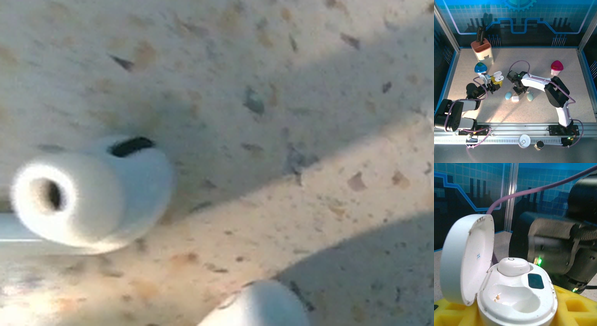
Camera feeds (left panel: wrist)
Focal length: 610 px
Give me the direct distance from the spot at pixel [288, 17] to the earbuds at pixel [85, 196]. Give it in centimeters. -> 4.0 cm
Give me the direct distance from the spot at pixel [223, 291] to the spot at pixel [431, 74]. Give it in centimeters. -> 5.0 cm
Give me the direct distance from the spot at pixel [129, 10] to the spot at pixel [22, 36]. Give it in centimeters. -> 1.5 cm
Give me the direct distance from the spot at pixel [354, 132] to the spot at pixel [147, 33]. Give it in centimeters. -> 3.5 cm
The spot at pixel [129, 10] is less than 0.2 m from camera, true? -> yes
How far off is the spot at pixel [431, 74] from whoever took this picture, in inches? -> 3.8 in
